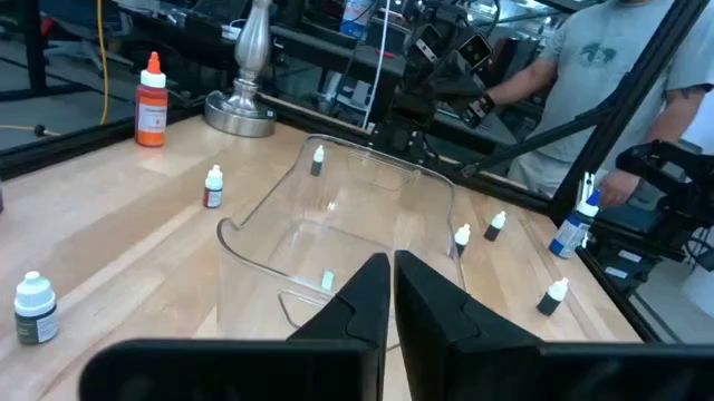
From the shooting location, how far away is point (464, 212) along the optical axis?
0.63m

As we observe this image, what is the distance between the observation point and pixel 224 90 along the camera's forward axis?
665 mm

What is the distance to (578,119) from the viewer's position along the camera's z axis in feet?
2.21

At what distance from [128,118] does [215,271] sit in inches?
12.25

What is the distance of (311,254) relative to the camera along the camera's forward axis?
0.39 meters

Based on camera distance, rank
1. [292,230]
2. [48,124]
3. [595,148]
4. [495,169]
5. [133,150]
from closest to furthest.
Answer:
[292,230] < [133,150] < [595,148] < [495,169] < [48,124]

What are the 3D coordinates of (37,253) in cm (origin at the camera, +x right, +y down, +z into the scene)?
(-25.1, 3.9, 27.8)

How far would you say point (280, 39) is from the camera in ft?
3.45

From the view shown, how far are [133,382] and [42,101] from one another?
3363 millimetres

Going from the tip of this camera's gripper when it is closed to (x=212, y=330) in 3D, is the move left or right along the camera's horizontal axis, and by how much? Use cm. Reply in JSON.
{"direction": "left", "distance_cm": 12.1}

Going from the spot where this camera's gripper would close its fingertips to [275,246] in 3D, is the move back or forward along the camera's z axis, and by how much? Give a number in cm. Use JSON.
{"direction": "forward", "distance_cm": 27.0}

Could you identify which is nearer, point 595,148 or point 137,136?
point 137,136

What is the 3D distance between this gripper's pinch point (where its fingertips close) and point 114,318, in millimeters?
240

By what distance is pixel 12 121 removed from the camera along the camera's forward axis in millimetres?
2148

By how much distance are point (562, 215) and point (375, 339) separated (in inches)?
30.89

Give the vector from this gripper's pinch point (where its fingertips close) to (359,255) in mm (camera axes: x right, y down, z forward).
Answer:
(-11, 40, 306)

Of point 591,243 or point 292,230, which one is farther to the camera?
point 591,243

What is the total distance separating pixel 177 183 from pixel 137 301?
0.631 ft

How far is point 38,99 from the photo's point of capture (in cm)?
248.8

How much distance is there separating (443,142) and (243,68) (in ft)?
2.00

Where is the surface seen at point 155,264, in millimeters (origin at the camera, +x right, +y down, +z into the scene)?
(-174, 52, 305)

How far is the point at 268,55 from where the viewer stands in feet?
2.02

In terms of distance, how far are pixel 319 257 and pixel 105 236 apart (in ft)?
0.65

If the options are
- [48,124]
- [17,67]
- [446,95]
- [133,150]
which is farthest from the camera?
[17,67]

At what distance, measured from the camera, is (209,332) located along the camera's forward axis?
0.27 metres

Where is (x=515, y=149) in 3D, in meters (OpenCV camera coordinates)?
(0.305, -0.106, 0.707)

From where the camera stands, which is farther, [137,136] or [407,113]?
[407,113]
